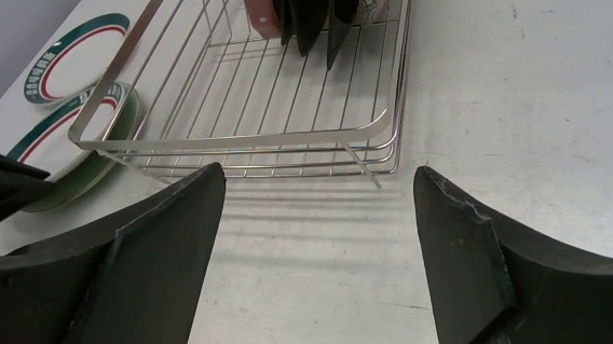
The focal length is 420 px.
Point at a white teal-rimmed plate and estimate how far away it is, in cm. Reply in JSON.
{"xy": [78, 58], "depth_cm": 69.7}
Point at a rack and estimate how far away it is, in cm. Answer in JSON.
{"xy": [233, 96], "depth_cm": 51.8}
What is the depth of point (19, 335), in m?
0.06
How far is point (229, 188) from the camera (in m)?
0.43
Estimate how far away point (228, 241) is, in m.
0.40
